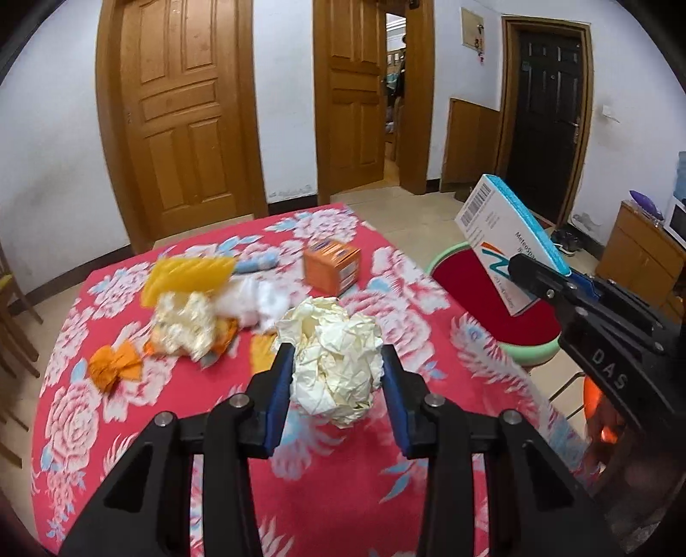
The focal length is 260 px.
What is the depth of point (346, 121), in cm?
175.6
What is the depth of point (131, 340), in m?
0.229
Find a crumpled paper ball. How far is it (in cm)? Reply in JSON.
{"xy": [337, 360], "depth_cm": 9.8}
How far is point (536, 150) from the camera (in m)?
1.717
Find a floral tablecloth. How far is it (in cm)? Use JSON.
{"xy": [136, 408], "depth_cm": 16.6}
